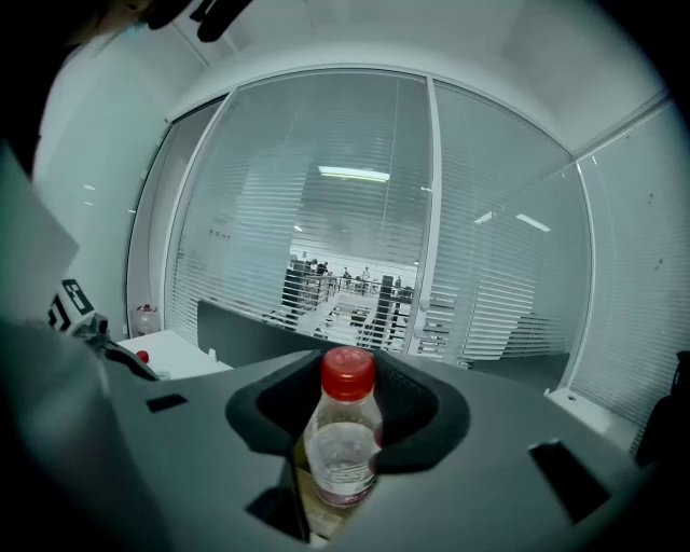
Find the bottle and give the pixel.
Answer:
(343, 449)

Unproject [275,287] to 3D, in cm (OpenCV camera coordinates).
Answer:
(-27.7, 6.6, 60.0)

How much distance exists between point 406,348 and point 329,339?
0.910 feet

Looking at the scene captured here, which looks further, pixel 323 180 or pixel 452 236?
pixel 323 180

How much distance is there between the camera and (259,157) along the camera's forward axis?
23.83 inches

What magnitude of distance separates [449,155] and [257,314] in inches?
39.80

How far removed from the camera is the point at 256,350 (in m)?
0.522

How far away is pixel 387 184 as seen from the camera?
54.8 centimetres

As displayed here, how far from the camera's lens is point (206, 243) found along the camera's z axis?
2.071 ft

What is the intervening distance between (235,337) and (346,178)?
746mm

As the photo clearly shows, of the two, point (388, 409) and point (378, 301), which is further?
point (378, 301)

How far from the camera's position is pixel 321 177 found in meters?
0.576

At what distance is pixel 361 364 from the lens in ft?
0.308

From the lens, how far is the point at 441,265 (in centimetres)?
50.2

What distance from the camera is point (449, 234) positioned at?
1.647 ft

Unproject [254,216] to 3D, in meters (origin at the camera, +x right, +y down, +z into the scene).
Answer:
(-0.383, -0.227, 0.608)

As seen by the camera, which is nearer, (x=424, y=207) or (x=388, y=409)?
(x=388, y=409)

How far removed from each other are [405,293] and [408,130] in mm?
680
